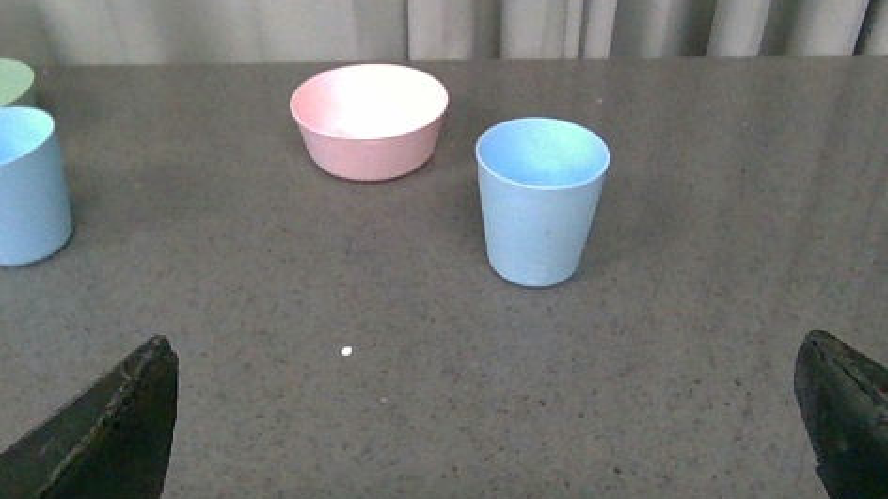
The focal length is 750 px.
How far forward along the gripper's axis does the blue cup located at [544, 166] sit relative to the gripper's fingertips? I need it in centimetres.
34.5
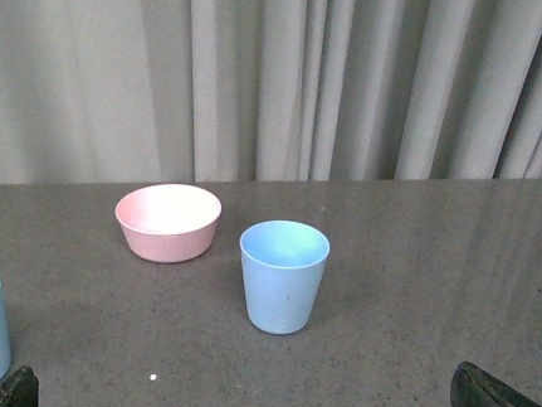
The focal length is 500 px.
How far forward along the gripper's axis does the blue cup located at [283, 253] sit relative to the gripper's fingertips? I need it in centimetres.
34.3
